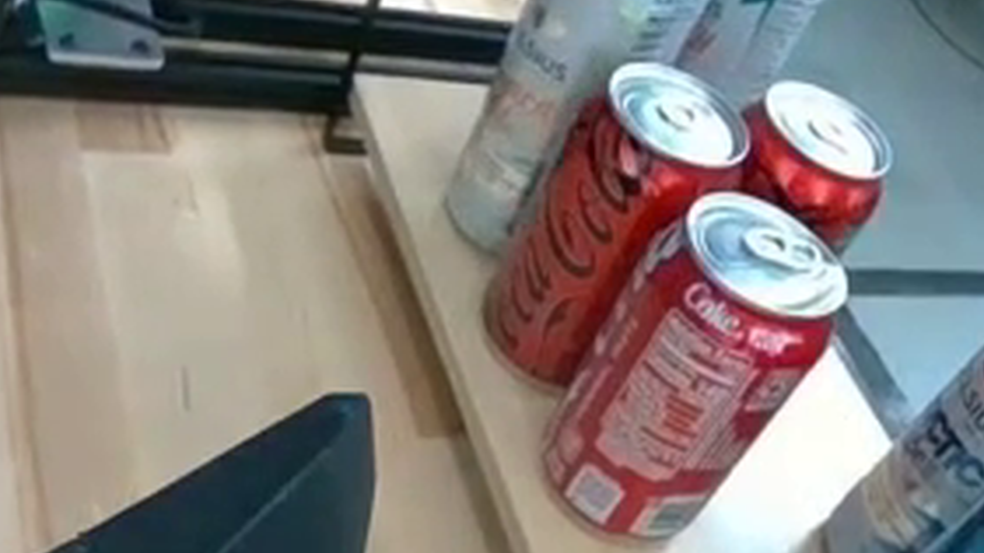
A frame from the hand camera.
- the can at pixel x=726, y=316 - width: 6.2 centimetres.
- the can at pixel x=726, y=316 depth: 34.6 centimetres.
